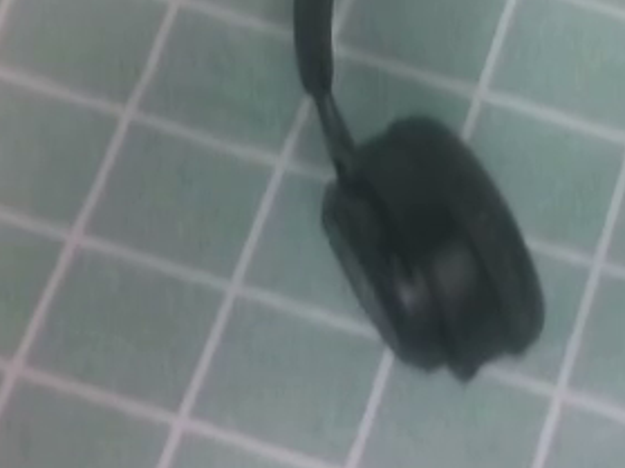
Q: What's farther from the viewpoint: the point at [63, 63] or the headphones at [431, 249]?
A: the point at [63, 63]
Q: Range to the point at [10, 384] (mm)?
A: 385 mm
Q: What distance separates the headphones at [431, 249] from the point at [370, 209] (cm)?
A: 1.9 cm
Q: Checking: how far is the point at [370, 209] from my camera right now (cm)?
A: 33.7 cm
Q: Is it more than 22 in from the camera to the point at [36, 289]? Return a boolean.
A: false
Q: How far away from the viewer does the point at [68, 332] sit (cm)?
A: 38.8 cm
